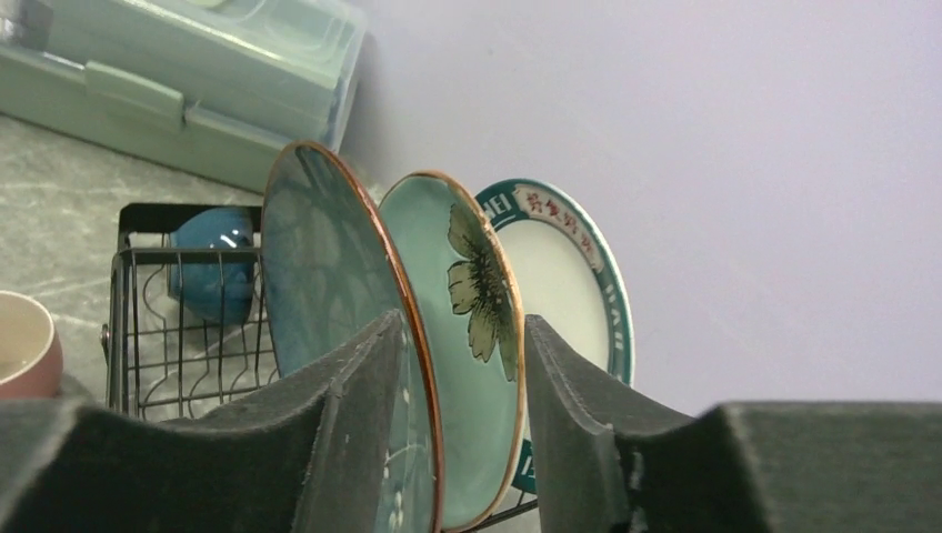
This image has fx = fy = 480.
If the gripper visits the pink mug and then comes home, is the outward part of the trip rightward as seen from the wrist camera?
No.
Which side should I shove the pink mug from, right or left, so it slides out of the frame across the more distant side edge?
Left.
